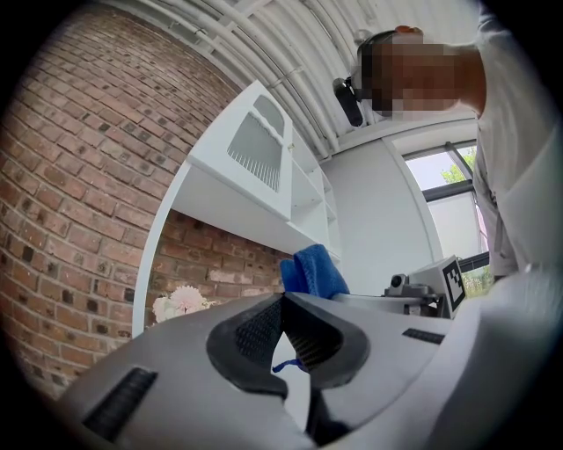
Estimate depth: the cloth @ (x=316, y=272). 0.122 m, roughly.
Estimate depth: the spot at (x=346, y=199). 1.355 m, roughly.
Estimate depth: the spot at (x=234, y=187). 0.262 m, roughly.
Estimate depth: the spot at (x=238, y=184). 0.260 m, roughly.
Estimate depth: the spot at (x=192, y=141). 0.486 m, roughly.
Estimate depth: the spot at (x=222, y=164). 0.234 m, roughly.
